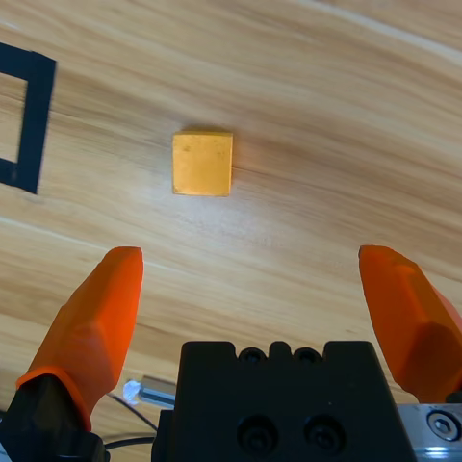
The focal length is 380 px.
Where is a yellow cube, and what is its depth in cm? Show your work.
Position in the image: (201, 153)
Edge pixels: (200, 194), (203, 132)
Size in pixels = √((203 − 200)² + (194 − 132)²) = 62 px
Actual size ≈ 4.1 cm
Distance = focal length × actual size / size in pixels = 380 × 4.1 / 62 = 25.1 cm
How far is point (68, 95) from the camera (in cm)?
27.4
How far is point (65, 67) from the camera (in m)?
0.27
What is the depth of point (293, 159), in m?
0.28
